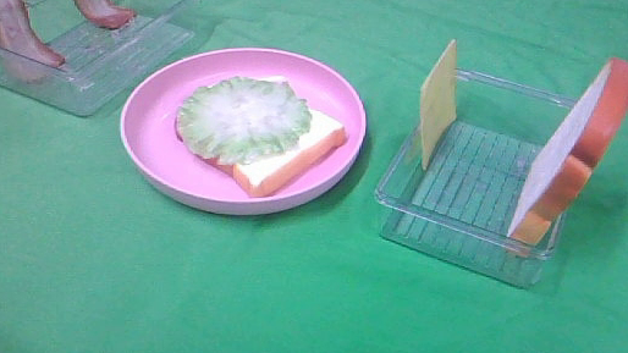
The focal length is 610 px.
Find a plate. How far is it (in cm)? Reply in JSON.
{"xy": [177, 174], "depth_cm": 50.3}
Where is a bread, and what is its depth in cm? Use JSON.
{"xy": [563, 165], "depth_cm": 40.3}
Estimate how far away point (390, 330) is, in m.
0.421
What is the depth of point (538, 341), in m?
0.422
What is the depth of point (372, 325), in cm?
42.3
